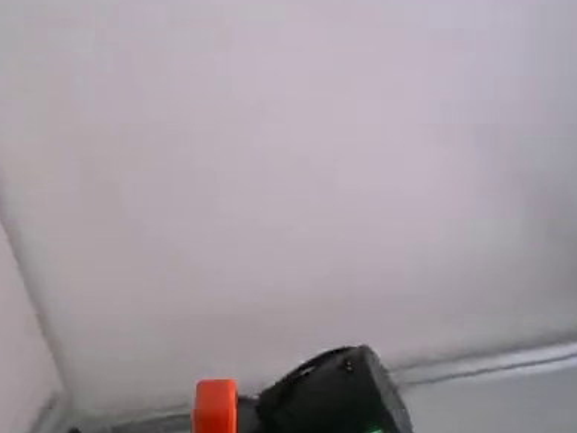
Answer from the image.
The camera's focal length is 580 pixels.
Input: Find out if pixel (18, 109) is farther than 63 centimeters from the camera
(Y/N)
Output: Y.
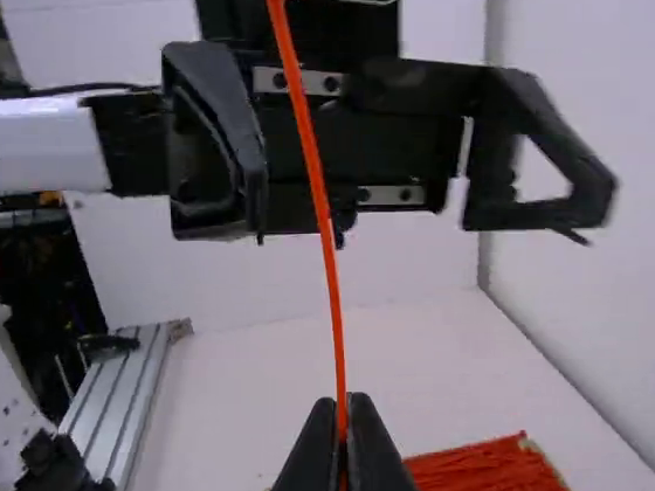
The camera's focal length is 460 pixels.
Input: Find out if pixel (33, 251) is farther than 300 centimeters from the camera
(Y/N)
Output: N.
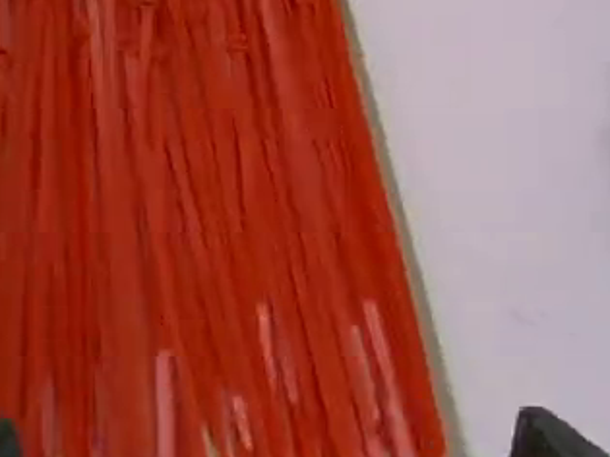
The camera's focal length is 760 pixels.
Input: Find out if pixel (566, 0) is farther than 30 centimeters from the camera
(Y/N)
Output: Y.
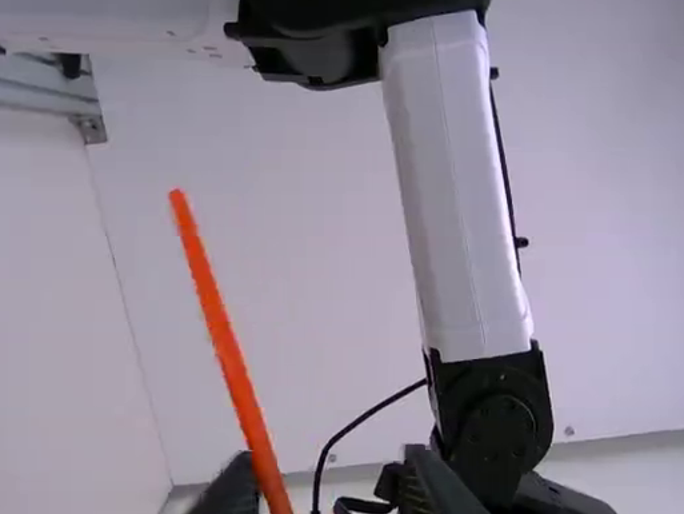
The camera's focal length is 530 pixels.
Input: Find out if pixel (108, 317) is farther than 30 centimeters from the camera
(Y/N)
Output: Y.
